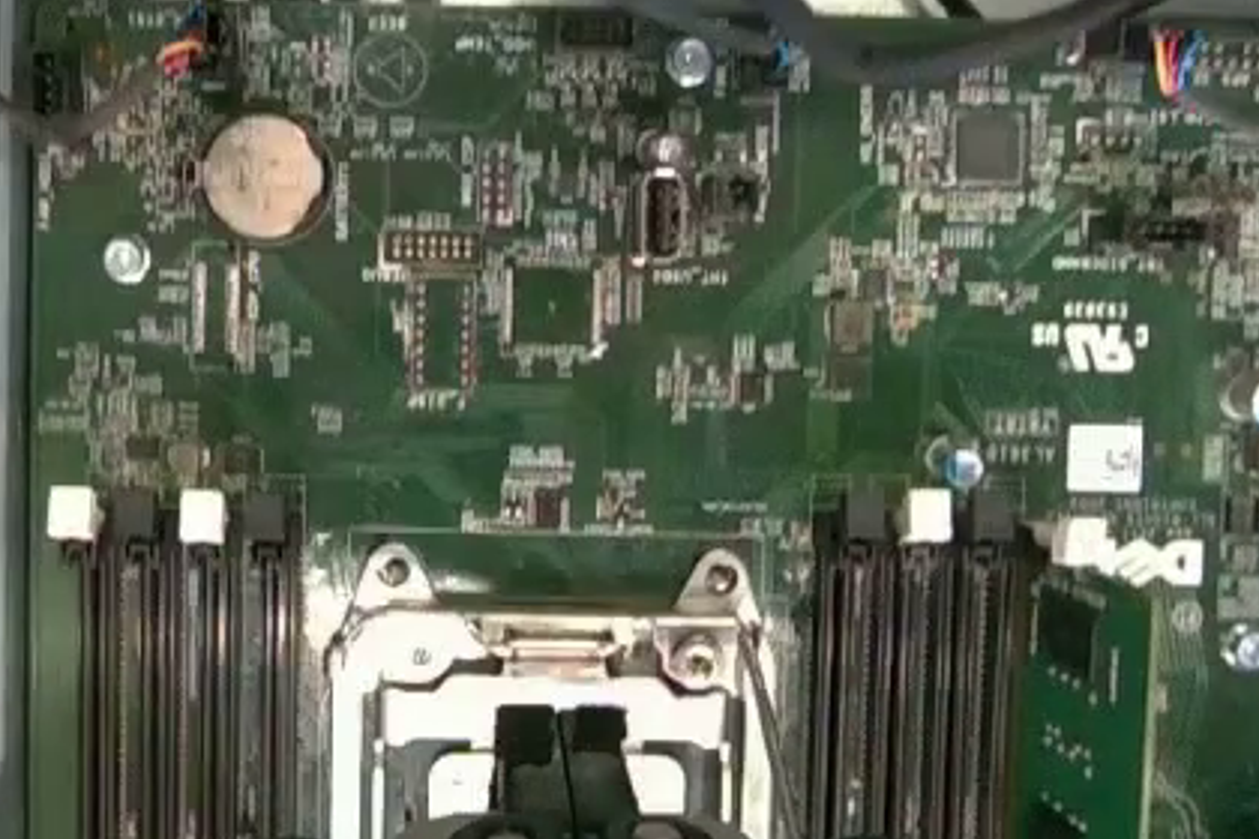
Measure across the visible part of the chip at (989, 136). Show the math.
Actual size ≈ 1.3 cm
Opposite edges: (989, 109), (989, 184)
Size in the image = 184 − 109 = 75 px
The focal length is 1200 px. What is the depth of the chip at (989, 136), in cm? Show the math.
Depth = focal length × actual size ÷ size in the image = 1200 × 1.3 ÷ 75 = 20.8 cm
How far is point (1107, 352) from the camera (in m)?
0.204
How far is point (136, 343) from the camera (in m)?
0.202
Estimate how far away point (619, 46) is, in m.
0.200
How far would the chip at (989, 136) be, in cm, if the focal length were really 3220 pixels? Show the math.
Depth = focal length × actual size ÷ size in the image = 3220 × 1.3 ÷ 75 = 55.8 cm
